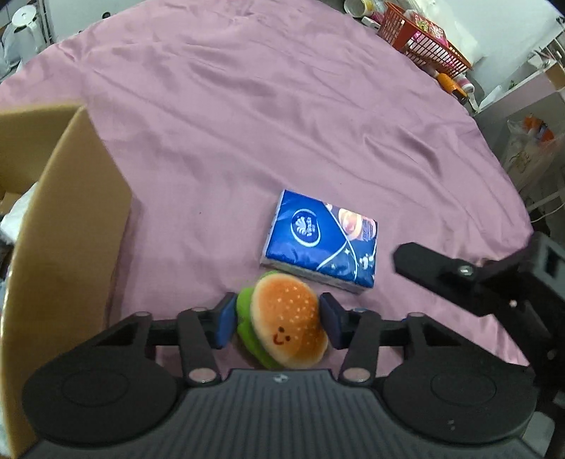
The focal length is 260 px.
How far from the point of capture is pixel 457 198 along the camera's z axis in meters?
0.23

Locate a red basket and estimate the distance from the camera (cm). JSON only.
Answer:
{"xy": [420, 38], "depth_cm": 32.0}

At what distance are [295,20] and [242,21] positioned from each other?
76mm

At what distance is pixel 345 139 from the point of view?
21.8 centimetres

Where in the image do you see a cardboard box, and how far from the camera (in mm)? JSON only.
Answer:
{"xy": [71, 211], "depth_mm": 83}

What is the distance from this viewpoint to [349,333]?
9.6cm

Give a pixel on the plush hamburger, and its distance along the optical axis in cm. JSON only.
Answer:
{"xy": [288, 319], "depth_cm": 12.4}

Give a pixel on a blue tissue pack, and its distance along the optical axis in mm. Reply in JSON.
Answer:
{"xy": [319, 240], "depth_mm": 155}

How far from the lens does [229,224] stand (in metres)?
0.17

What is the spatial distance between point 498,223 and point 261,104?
1.036 feet

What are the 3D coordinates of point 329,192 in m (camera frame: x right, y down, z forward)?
(0.038, -0.032, 0.194)

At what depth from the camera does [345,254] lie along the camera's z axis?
0.508ft

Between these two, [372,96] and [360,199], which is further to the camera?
[372,96]

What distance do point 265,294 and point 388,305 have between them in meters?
0.10

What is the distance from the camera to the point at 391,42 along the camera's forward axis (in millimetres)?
351

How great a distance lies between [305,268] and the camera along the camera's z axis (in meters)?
0.15

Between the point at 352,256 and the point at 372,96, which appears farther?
the point at 372,96

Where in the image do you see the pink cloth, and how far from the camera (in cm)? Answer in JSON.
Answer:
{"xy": [282, 123], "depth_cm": 20.8}

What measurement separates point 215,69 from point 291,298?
22.0cm

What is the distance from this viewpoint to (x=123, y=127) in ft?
0.57

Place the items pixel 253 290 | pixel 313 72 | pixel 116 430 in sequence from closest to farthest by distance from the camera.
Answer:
pixel 116 430, pixel 253 290, pixel 313 72

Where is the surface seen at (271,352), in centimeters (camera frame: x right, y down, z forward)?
(-0.4, 5.8, 12.1)
